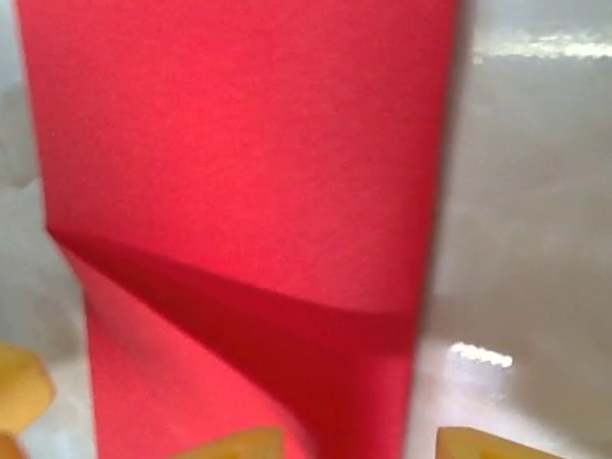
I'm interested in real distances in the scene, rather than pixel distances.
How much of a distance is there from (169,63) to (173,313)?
54mm

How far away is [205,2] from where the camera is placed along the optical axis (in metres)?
0.114

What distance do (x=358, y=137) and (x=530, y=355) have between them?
4.3cm

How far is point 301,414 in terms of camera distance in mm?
126

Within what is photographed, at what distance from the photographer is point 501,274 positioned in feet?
0.308

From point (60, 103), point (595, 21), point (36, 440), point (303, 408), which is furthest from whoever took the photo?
point (36, 440)

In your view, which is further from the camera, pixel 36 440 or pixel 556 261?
pixel 36 440

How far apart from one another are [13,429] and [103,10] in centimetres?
10.0

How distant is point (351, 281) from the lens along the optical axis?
0.361ft

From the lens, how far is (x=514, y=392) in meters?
0.098

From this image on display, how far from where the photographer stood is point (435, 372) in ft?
0.349

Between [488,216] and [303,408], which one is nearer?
[488,216]

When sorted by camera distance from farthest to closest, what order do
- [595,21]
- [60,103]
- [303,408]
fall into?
[60,103], [303,408], [595,21]

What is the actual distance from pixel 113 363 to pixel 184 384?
2.7 cm

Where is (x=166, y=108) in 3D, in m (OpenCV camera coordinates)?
(-0.027, -0.024, 0.127)

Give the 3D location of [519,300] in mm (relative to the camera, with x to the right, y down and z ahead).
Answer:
(32, 11, 93)

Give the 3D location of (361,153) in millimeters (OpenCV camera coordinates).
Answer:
(9, -12, 102)

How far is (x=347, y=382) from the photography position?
117 millimetres

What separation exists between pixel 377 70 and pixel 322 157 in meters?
0.018

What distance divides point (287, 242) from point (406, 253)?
0.080 feet

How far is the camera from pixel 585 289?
87mm

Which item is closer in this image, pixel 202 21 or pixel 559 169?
pixel 559 169

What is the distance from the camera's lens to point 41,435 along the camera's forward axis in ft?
0.665
